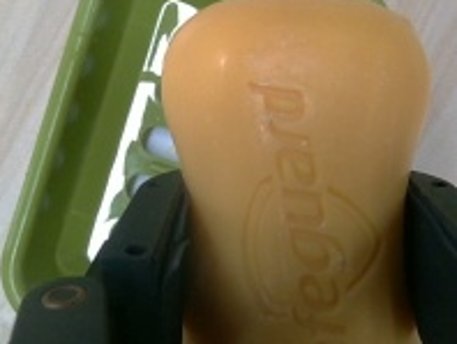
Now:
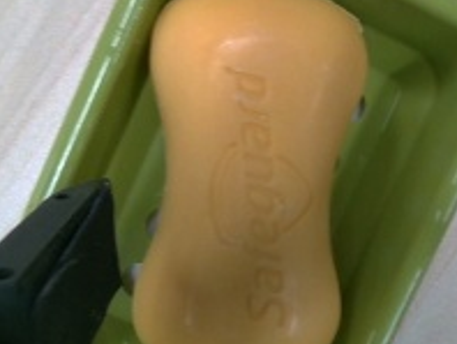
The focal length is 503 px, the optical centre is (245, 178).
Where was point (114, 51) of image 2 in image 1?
[77, 55]
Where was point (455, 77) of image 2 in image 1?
hidden
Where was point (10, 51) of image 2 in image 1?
[6, 64]
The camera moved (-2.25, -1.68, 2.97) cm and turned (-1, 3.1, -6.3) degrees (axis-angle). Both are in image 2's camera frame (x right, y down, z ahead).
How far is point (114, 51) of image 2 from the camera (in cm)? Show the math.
Same point in image 1: (77, 55)
Lens distortion: small
Without the rotation = (77, 55) rotated by (1, -3.1, 6.3) degrees = (61, 24)
Disparity in x = 61 - 114 = -53 px
Pixels from centre = 61 - 245 = -184 px
Depth = (focal length * move right - pixels from centre * move ahead) / disparity = (503 * (-2.25) - (-184) * 2.97) / (-53) = (-1131.75 - (-546.48)) / (-53) = -585.27 / (-53) = 11.0 cm
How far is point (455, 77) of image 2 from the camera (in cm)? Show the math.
Same point in image 1: hidden, so can't triangulate
Depth: about 12.5 cm
